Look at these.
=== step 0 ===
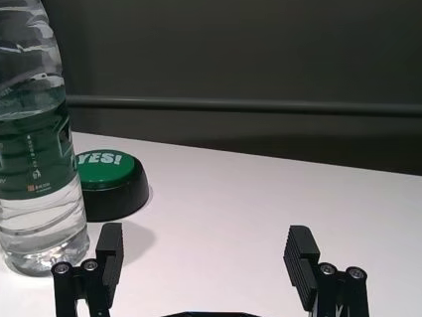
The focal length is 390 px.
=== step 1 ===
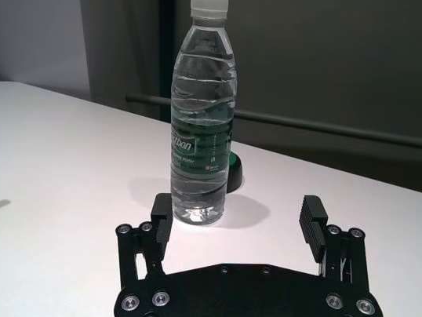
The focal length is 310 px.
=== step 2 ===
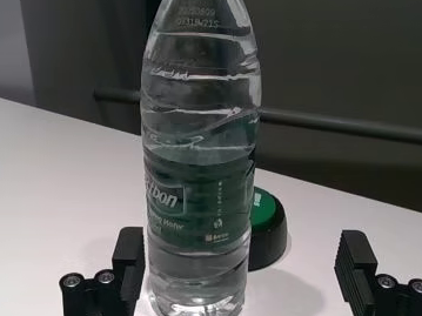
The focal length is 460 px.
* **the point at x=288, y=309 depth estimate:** 30.2 cm.
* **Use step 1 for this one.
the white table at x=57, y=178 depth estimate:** 40.3 cm.
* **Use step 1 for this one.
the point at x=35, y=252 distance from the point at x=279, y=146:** 80.6 cm.
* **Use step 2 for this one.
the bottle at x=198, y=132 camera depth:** 22.3 cm.
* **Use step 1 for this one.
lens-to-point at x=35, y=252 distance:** 28.9 cm.
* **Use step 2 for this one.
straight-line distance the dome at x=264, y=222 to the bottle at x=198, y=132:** 13.8 cm.
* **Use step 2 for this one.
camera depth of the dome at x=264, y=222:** 33.9 cm.
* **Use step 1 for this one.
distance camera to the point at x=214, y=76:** 27.3 cm.
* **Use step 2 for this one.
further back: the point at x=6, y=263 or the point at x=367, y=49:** The point at x=367, y=49.
